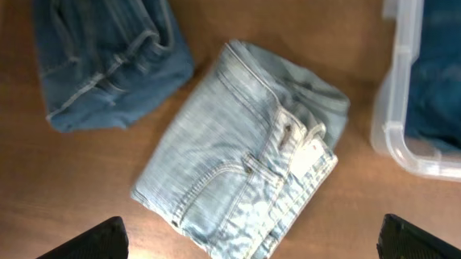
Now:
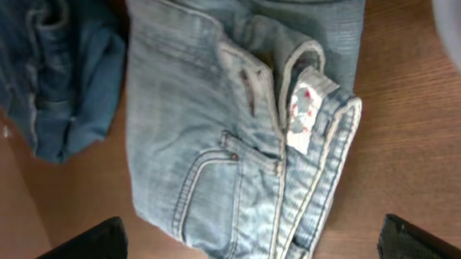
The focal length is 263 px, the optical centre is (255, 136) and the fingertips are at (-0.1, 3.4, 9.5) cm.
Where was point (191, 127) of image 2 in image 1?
[224, 144]
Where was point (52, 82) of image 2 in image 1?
[129, 75]
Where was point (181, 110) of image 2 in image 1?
[223, 131]
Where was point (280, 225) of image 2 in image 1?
[265, 220]
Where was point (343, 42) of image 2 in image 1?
[335, 132]
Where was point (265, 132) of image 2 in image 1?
[281, 160]
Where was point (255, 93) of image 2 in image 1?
[293, 138]
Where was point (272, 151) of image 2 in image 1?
[281, 172]
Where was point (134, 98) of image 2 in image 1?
[191, 111]
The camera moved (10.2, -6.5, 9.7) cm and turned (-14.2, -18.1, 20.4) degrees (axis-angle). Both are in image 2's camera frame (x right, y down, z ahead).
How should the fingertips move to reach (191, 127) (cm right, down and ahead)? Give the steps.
In image 1: (224, 144)
Lens distortion: small
Corrected for the turn = (224, 144) rotated by (14.2, 18.1, -20.4) degrees = (300, 74)
Disparity in x = 300 - 191 = 109 px
Pixels from centre = 300 - 255 = 45 px
Depth = (focal length * move right - pixels from centre * move ahead) / disparity = (263 * 10.2 - 45 * 9.7) / 109 = (2682.6 - 436.5) / 109 = 2246.1 / 109 = 20.6 cm
Right of the camera = (x - centre x) * depth / focal length = (191 - 255) * 20.6 / 263 = -5.0 cm
Down from the camera = (y - centre y) * depth / focal length = (127 - 136) * 20.6 / 263 = -0.7 cm
Offset = (right, down, depth) - fingertips = (-5.0, -0.7, 20.6) - (-0.1, 3.4, 9.5) = (-4.9, -4.1, 11.1) cm
Between the fingers? no
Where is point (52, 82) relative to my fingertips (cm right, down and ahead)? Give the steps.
In image 1: (129, 75)
Lens distortion: small
Corrected for the turn = (129, 75) rotated by (14.2, 18.1, -20.4) degrees = (191, 46)
Disparity in x = 191 - 52 = 139 px
Pixels from centre = 191 - 255 = -64 px
Depth = (focal length * move right - pixels from centre * move ahead) / disparity = (263 * 10.2 - (-64) * 9.7) / 139 = (2682.6 - (-620.8)) / 139 = 3303.4 / 139 = 23.8 cm
Right of the camera ~ -18.6 cm
Down from the camera ~ -5.0 cm
Offset = (right, down, depth) - fingertips = (-18.6, -5.0, 23.8) - (-0.1, 3.4, 9.5) = (-18.5, -8.4, 14.3) cm
Between the fingers? no
